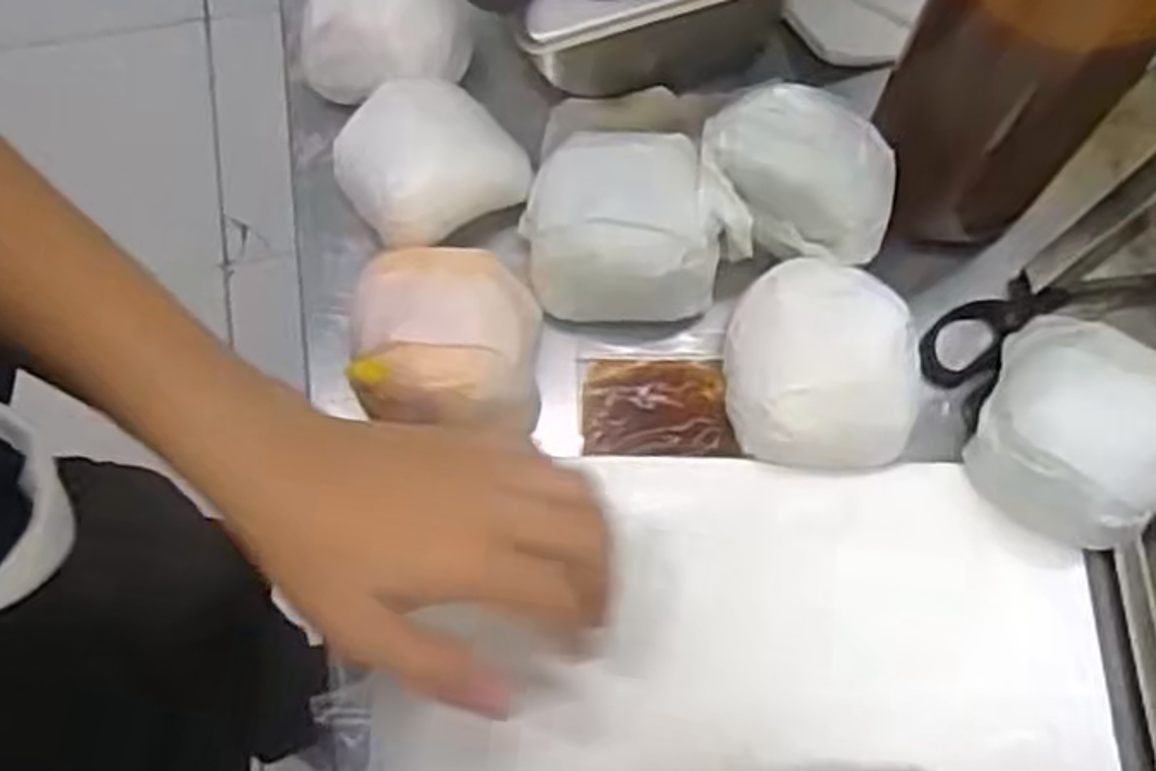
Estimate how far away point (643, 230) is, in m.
0.45
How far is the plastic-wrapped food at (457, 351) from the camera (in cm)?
45.9
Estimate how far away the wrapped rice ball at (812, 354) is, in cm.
44.9
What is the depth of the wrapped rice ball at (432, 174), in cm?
49.1
